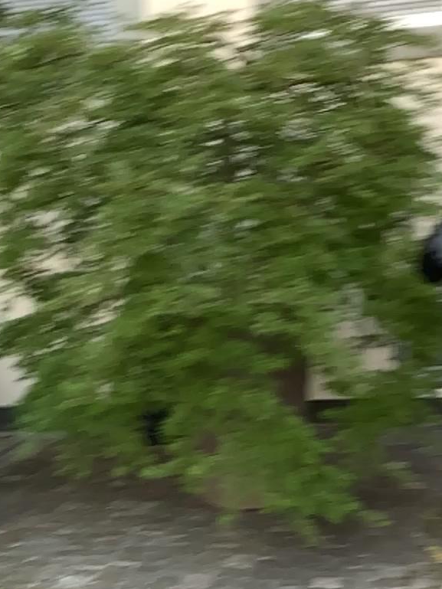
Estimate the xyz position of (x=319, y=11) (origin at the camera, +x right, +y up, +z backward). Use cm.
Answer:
(34, 98, -439)

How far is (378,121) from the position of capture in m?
4.25

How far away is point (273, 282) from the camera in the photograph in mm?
4010

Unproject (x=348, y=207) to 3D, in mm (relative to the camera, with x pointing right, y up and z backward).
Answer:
(426, 290, -4181)

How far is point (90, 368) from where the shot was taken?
4.27 metres

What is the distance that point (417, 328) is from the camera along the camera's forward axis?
13.7ft

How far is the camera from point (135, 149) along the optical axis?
406cm

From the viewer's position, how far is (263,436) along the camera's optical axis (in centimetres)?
412

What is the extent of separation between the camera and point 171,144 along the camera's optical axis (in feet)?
13.2

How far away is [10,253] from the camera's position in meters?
4.45

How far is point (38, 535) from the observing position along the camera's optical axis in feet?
14.9
